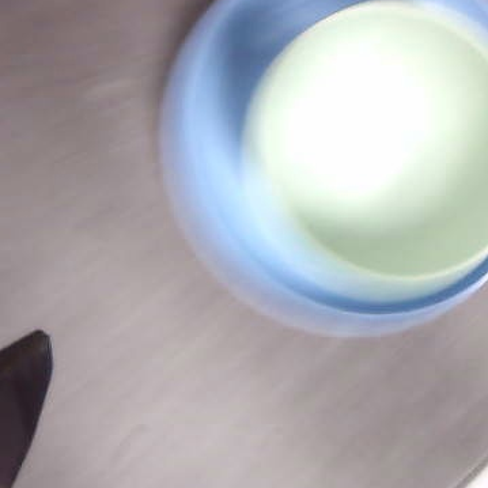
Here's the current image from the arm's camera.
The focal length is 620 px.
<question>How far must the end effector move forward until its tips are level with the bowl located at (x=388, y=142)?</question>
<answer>235 millimeters.</answer>
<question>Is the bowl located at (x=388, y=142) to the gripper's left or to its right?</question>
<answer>Right.</answer>
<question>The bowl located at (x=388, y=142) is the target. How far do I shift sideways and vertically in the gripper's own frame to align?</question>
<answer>Right by 59 millimeters, then down by 23 millimeters.</answer>
